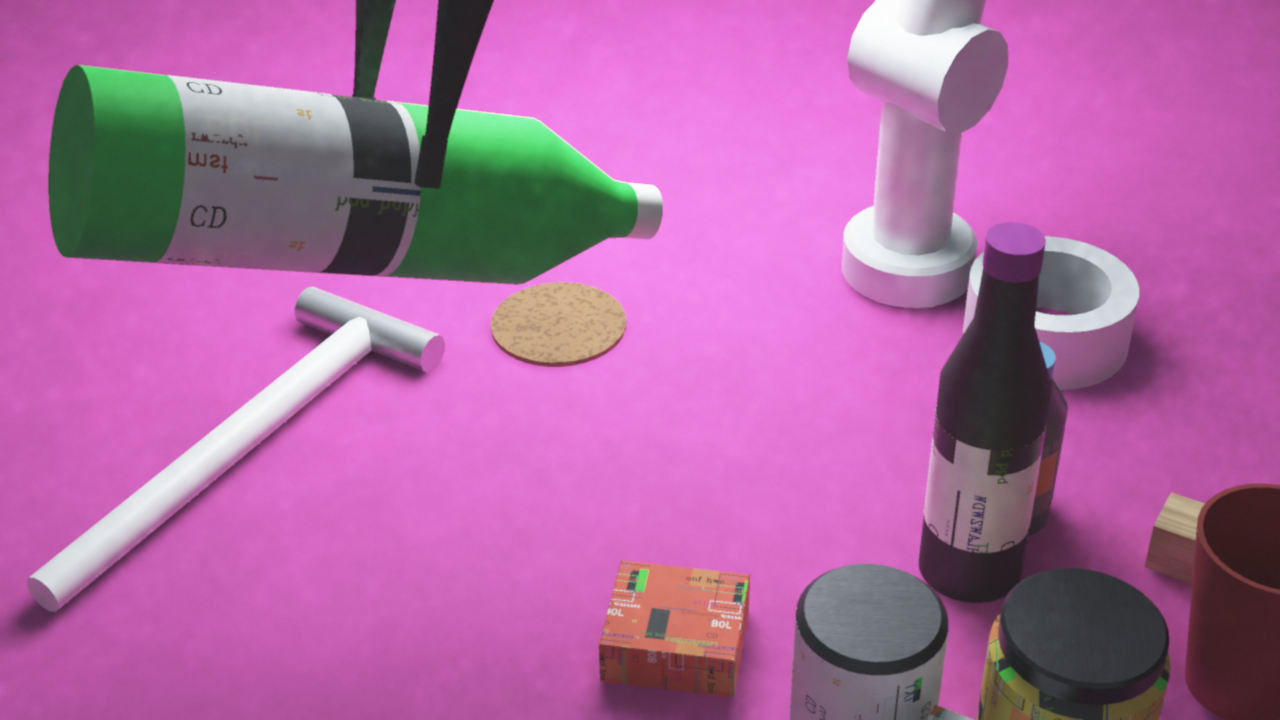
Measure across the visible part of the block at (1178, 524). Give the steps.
True span ≈ 4.6 cm
Edges: (1168, 574), (1185, 497)
Span in the image = √((1185 − 1168)² + (574 − 497)²) = 79 px
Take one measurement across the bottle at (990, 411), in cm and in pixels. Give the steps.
True span ≈ 5.8 cm
Edges: (937, 403), (1046, 421)
Span in the image = √((1046 − 937)² + (421 − 403)²) = 110 px
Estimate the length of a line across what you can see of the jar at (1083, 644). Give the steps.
True span ≈ 8.5 cm
Edges: (988, 644), (1168, 644)
Span in the image = 1168 − 988 = 180 px
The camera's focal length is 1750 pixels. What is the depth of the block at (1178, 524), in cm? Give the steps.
Distance from the camera = focal length × true span / span in the image = 1750 × 4.6 / 79 = 101.9 cm
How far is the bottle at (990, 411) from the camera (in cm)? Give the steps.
Distance from the camera = focal length × true span / span in the image = 1750 × 5.8 / 110 = 92.3 cm
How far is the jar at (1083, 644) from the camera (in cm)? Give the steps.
Distance from the camera = focal length × true span / span in the image = 1750 × 8.5 / 180 = 82.6 cm
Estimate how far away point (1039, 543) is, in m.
1.043
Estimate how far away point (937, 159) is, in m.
1.179
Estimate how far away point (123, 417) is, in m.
1.149
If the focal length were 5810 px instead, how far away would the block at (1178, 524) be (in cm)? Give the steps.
Distance from the camera = focal length × true span / span in the image = 5810 × 4.6 / 79 = 338.3 cm
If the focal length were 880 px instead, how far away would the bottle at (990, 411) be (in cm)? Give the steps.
Distance from the camera = focal length × true span / span in the image = 880 × 5.8 / 110 = 46.4 cm
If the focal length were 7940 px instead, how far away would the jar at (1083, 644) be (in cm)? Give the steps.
Distance from the camera = focal length × true span / span in the image = 7940 × 8.5 / 180 = 374.9 cm
